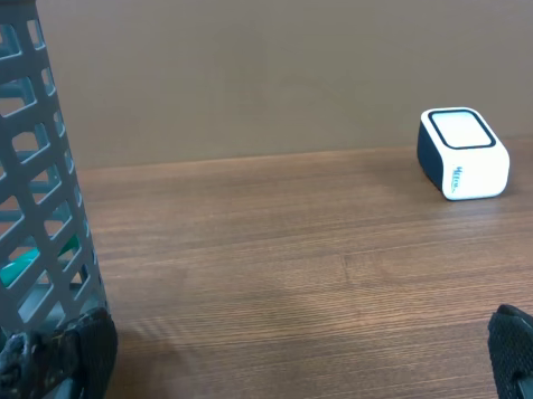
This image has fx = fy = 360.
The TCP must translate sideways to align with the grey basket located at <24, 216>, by fifteen centimetres left.
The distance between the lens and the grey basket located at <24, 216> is nineteen centimetres.
